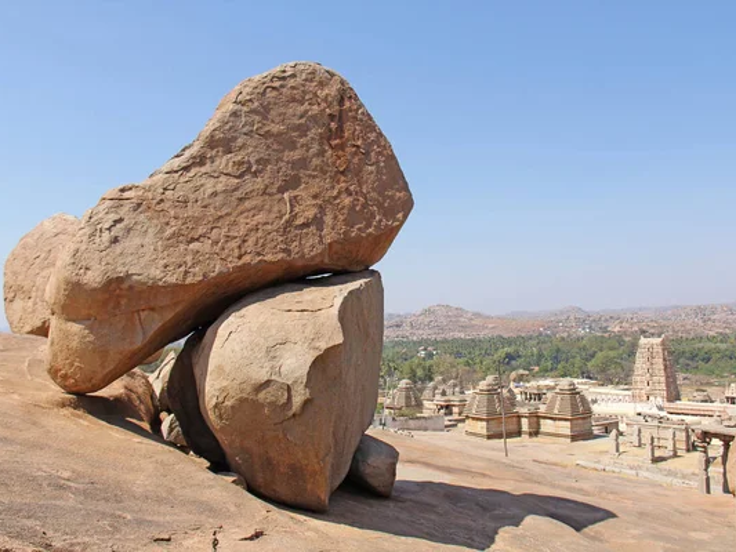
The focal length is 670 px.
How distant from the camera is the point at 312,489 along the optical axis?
5891 millimetres

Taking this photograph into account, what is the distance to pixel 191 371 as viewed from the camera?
7273 millimetres

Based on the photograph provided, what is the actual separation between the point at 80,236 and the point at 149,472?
7.52 feet

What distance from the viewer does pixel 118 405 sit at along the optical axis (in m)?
7.31

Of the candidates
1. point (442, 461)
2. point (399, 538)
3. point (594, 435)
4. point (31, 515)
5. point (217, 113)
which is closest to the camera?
point (31, 515)

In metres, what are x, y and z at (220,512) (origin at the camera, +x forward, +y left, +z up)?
(4.97, 1.09, -1.75)

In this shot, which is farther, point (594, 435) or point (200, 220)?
point (594, 435)

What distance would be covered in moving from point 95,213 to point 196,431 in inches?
101

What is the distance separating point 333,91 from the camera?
274 inches

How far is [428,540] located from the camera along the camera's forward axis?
5809 millimetres

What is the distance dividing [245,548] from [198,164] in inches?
144

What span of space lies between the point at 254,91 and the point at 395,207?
1.88m

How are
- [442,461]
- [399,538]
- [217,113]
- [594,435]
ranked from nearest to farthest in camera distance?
[399,538] → [217,113] → [442,461] → [594,435]

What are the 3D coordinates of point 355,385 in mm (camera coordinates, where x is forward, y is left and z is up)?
(6385, 118, -1045)

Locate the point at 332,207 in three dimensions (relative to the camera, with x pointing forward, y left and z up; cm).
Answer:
(680, 36, 69)

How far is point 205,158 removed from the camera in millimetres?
6533

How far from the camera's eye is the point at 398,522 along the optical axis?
627 cm

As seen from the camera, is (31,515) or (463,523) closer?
(31,515)

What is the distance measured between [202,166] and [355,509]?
362cm

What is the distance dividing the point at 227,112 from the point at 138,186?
3.67 ft

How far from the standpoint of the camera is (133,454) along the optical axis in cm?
568

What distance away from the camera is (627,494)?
10.7m
